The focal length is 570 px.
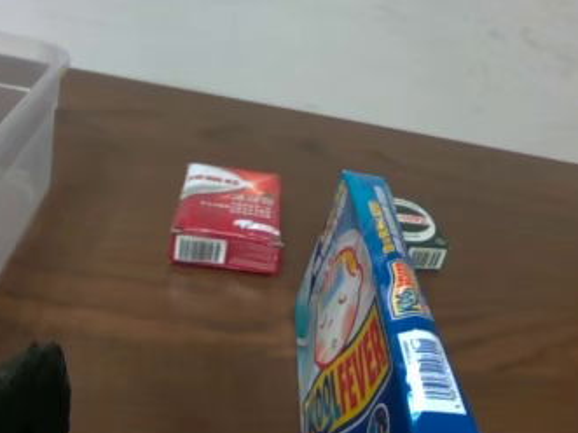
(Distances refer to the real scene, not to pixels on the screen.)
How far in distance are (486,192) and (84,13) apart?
1.405 ft

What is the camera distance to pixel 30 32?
1.830 ft

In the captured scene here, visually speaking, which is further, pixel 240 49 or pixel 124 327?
pixel 240 49

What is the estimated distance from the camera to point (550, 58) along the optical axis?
58.9 centimetres

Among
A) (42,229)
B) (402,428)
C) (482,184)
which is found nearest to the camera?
(402,428)

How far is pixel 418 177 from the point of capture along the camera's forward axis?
0.55 m

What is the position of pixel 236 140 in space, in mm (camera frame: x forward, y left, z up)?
(534, 48, 71)

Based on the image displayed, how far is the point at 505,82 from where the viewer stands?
60.3 centimetres

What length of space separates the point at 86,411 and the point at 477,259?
30.9cm

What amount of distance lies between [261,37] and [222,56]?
44 millimetres

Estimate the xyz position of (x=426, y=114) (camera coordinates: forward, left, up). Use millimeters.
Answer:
(623, -156, 115)

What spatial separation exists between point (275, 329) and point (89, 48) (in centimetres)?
37.2

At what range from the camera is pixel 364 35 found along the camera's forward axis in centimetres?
56.8

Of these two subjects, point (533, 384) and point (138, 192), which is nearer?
point (533, 384)

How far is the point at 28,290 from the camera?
336 millimetres

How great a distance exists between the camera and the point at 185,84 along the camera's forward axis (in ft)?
1.95

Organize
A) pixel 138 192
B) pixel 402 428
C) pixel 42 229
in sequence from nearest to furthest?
1. pixel 402 428
2. pixel 42 229
3. pixel 138 192

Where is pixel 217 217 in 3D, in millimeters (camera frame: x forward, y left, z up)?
(369, 45, 0)

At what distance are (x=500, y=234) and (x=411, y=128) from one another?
187 mm

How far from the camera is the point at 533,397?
1.122 feet

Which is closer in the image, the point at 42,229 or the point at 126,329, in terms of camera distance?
the point at 126,329

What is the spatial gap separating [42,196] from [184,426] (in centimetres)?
19.9

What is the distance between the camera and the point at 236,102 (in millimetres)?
605
